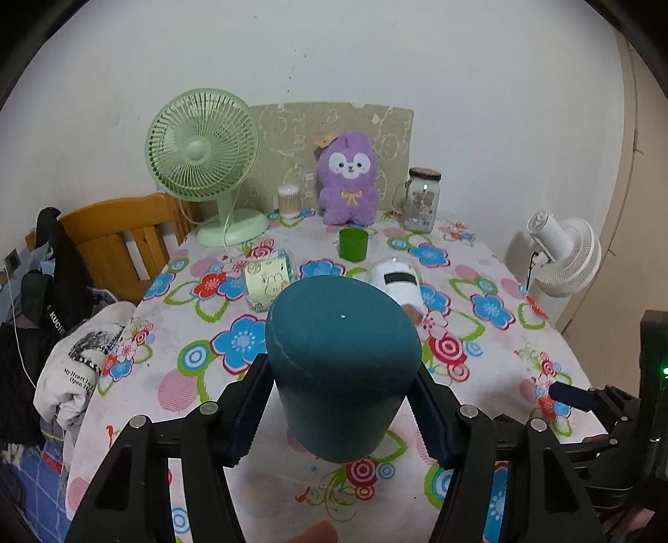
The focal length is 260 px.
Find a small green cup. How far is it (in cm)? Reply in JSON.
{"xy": [353, 240], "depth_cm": 42.4}
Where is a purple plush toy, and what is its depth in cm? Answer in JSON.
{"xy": [349, 164], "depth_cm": 51.4}
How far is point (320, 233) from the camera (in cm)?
54.4
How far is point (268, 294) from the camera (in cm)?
31.9
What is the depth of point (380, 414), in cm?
9.4
